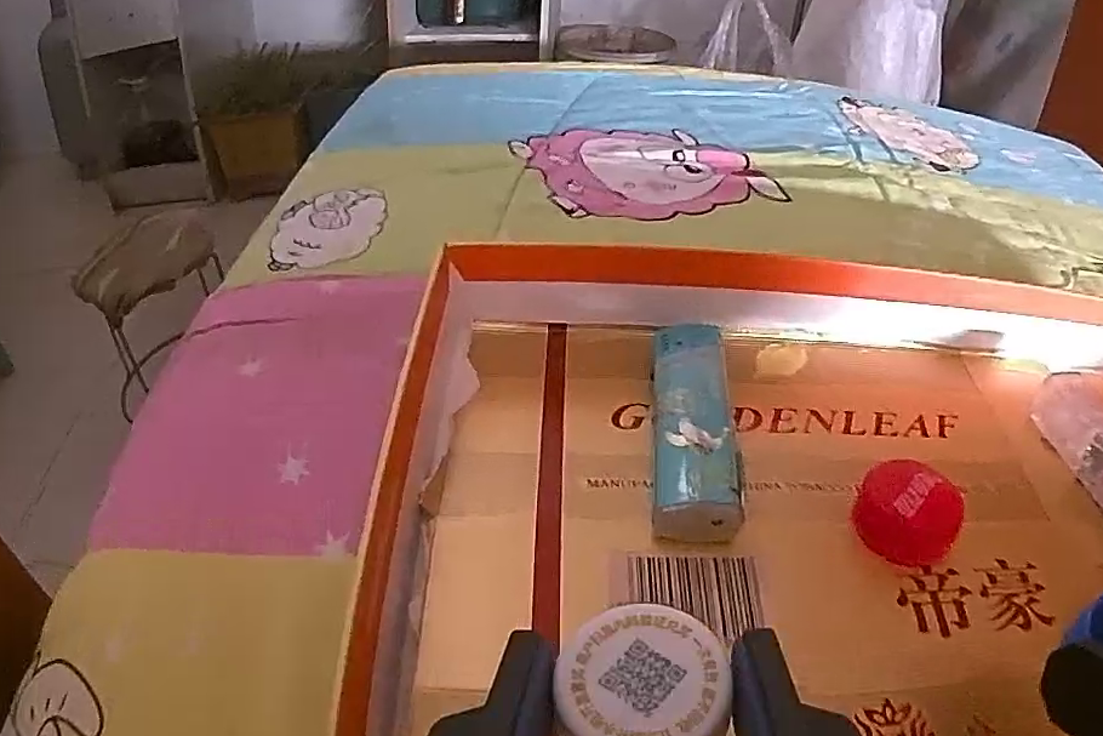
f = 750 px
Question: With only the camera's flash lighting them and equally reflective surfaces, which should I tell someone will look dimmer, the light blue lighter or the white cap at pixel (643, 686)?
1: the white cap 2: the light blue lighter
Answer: 2: the light blue lighter

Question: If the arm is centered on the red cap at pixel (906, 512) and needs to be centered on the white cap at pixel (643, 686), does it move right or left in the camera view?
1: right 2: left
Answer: 2: left

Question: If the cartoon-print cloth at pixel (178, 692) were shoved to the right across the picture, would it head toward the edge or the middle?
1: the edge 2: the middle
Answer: 2: the middle

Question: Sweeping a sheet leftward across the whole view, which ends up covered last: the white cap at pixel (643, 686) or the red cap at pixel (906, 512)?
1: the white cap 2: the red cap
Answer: 1: the white cap

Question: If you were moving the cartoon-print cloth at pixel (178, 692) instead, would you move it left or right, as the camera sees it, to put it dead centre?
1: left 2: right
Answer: 2: right

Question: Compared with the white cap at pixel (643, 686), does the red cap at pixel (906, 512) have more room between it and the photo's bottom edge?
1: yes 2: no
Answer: 1: yes

